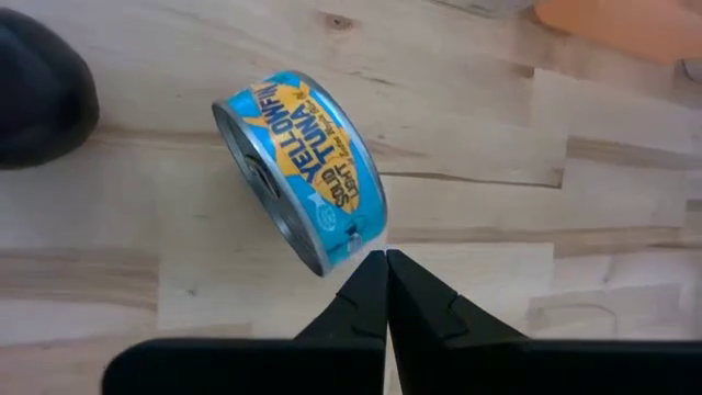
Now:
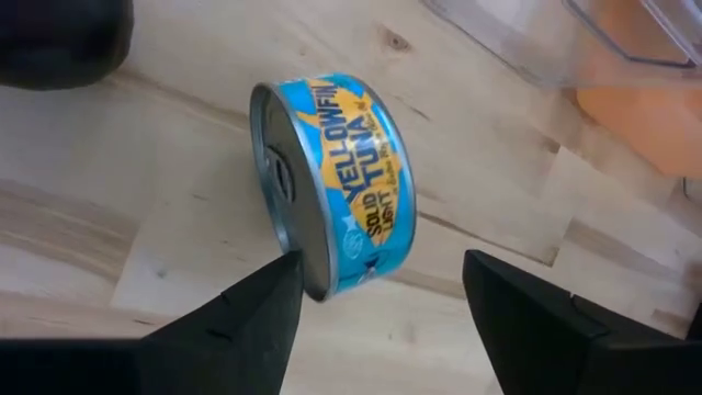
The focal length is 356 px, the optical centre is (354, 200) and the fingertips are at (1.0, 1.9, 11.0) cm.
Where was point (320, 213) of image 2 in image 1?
[288, 199]
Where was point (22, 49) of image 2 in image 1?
[10, 137]
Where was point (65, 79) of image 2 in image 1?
[53, 150]
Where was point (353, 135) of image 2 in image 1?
[298, 123]
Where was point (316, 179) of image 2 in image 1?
[274, 171]
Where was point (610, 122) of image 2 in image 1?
[580, 29]
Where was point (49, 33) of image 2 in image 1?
[26, 116]
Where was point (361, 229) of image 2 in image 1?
[329, 203]
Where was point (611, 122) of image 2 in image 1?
[581, 29]
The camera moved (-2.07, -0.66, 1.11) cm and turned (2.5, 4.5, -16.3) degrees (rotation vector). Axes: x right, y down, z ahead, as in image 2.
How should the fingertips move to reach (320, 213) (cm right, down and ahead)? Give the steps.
Match in image 1: (288, 199)
Lens distortion: small
Corrected for the turn = (288, 199) rotated by (-2.5, -4.5, 16.3) degrees = (260, 192)
Parallax in x = 260 - 320 = -60 px
Pixels from centre = 260 - 354 = -94 px
Depth = (focal length * move right - pixels from centre * move ahead) / parallax = (356 * (-2.07) - (-94) * 1.11) / (-60) = (-736.92 - (-104.34)) / (-60) = -632.58 / (-60) = 10.5 cm
Right of the camera = (x - centre x) * depth / focal length = (320 - 354) * 10.5 / 356 = -1.0 cm
Down from the camera = (y - centre y) * depth / focal length = (213 - 200) * 10.5 / 356 = 0.4 cm
Offset = (right, down, depth) - fingertips = (-1.0, 0.4, 10.5) - (1.0, 1.9, 11.0) = (-2.0, -1.5, -0.5) cm
Between the fingers? maybe
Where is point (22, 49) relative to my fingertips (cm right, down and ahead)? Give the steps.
Match in image 1: (10, 137)
Lens distortion: small, but there's too little parallax to triangulate reliably
Depth by eye: about 9.9 cm
Right of the camera = (x - centre x) * depth / focal length = (22 - 354) * 9.9 / 356 = -9.2 cm
Down from the camera = (y - centre y) * depth / focal length = (49 - 200) * 9.9 / 356 = -4.2 cm
Offset = (right, down, depth) - fingertips = (-9.2, -4.2, 9.9) - (1.0, 1.9, 11.0) = (-10.2, -6.1, -1.1) cm
Between the fingers? no
